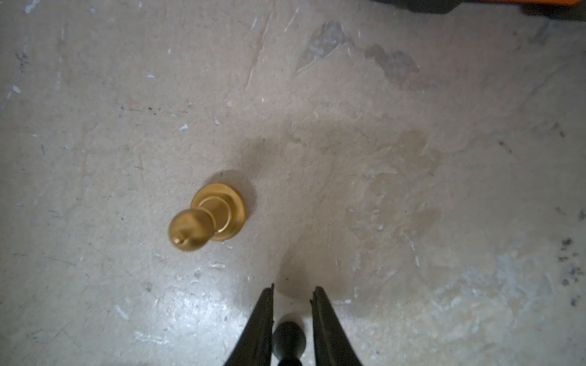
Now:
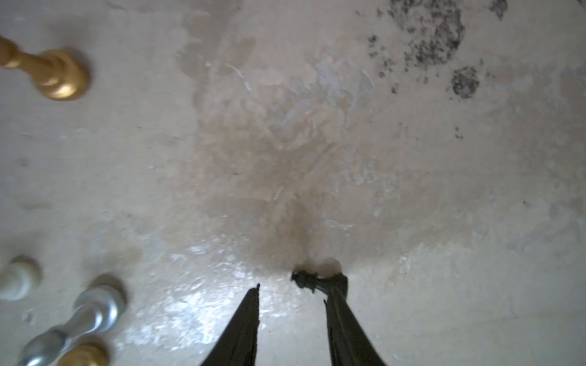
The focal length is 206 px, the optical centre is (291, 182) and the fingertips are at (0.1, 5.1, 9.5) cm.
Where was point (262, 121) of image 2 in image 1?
[422, 303]
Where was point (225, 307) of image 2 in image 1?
out of view
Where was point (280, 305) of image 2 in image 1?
out of view
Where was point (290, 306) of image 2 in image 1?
out of view
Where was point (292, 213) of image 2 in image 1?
out of view
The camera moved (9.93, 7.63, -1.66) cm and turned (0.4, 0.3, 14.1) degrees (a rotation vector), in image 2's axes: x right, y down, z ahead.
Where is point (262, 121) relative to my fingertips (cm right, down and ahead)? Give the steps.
In image 1: (422, 303)
Lens distortion: small
Corrected for the turn = (422, 303) rotated by (-0.4, -0.3, -14.1) degrees = (447, 269)
Parallax in x = 447 - 262 = 185 px
Pixels from centre = 447 - 291 = 156 px
Depth = (focal length * move right - pixels from centre * move ahead) / parallax = (206 * 9.93 - 156 * (-1.66)) / 185 = (2045.58 - (-258.96)) / 185 = 2304.54 / 185 = 12.5 cm
Right of the camera: about -1.8 cm
Down from the camera: about -3.5 cm
From the fingertips = (right, down, depth) - fingertips = (-1.8, -3.5, 12.5) - (0.1, 5.1, 9.5) = (-1.9, -8.6, 3.0) cm
Would the fingertips close on that exact spot? no
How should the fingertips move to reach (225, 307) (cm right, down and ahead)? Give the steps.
In image 1: out of view, so can't triangulate
Depth by eye: about 12.9 cm
Right of the camera: about -4.2 cm
Down from the camera: about 7.3 cm
From the fingertips = (right, down, depth) - fingertips = (-4.2, 7.3, 12.9) - (0.1, 5.1, 9.5) = (-4.3, 2.2, 3.4) cm
Would the fingertips close on that exact spot? no
